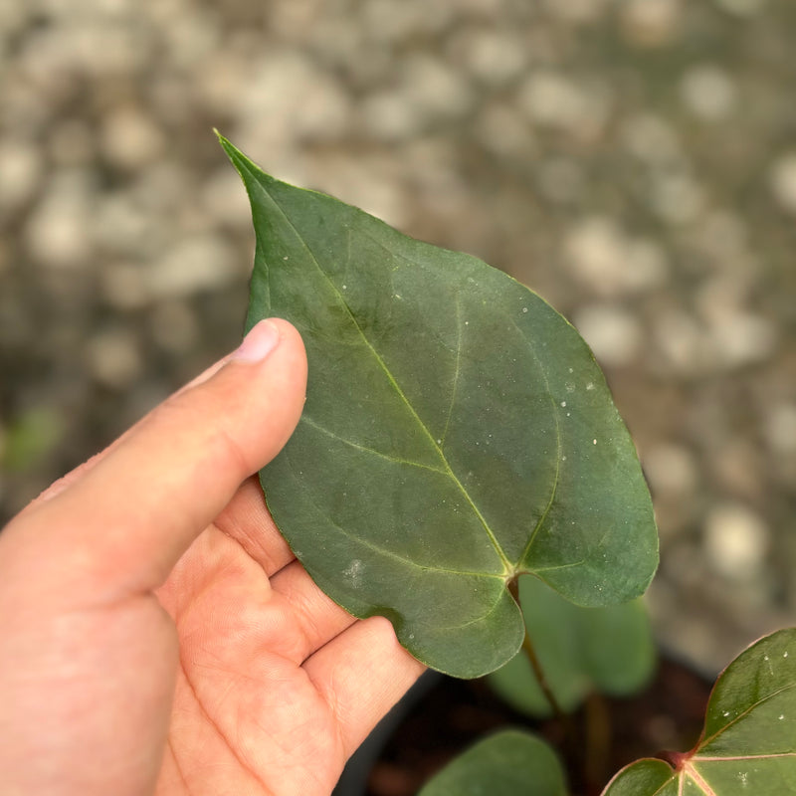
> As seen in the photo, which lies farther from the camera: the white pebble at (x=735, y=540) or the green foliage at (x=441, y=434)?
Of the white pebble at (x=735, y=540) and the green foliage at (x=441, y=434), the more remote from the camera is the white pebble.
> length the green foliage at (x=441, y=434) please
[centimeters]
End to end, the green foliage at (x=441, y=434) spans about 13.1 cm.
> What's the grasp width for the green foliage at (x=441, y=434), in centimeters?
The width across the green foliage at (x=441, y=434) works out to 7.7 cm.
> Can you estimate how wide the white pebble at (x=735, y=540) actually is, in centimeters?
Edge to edge, the white pebble at (x=735, y=540) spans 2.8 cm.
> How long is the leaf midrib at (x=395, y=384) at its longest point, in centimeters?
The object referred to as the leaf midrib at (x=395, y=384) is roughly 11.1 cm long.
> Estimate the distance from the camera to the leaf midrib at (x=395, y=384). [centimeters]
The leaf midrib at (x=395, y=384) lies at roughly 29.5 cm from the camera.
